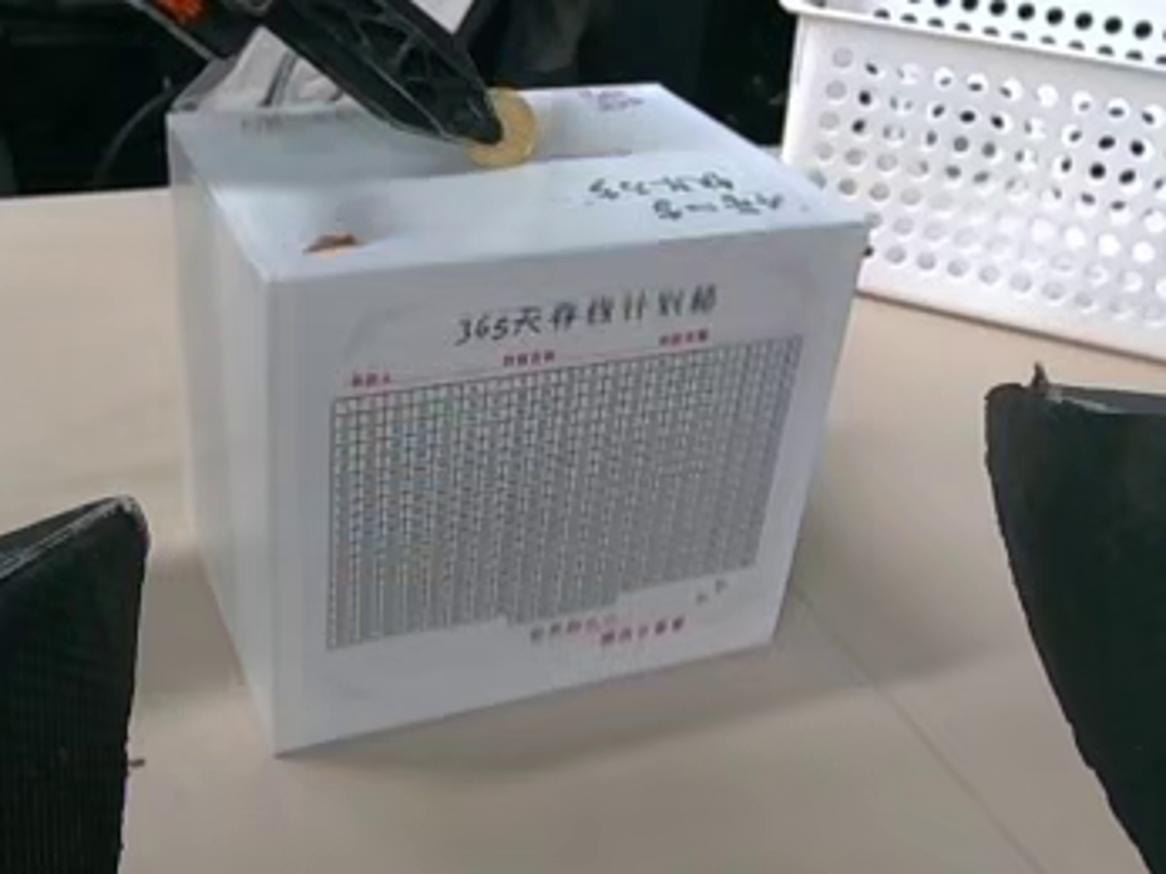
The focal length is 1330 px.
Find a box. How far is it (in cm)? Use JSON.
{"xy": [505, 408], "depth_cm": 34.1}
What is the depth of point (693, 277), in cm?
34.0
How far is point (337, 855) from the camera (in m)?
0.351
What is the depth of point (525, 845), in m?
0.363
